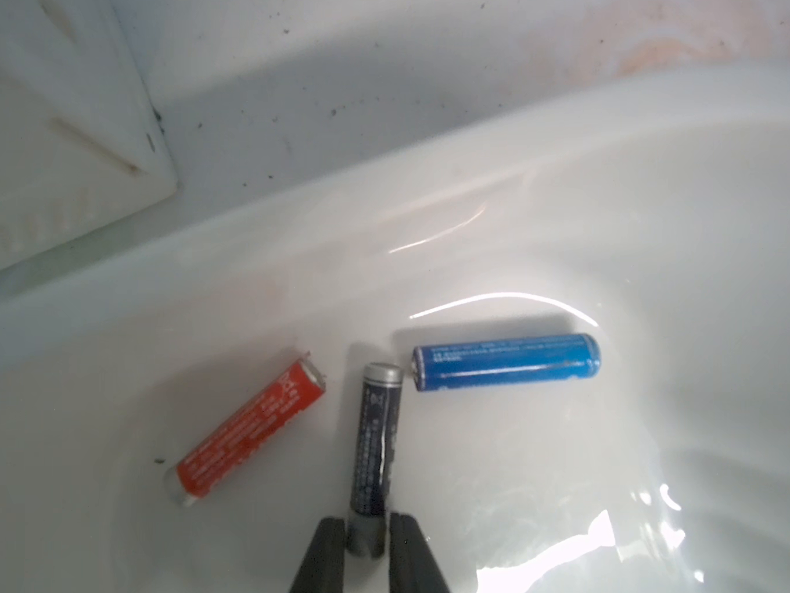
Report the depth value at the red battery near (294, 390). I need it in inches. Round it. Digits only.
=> 4
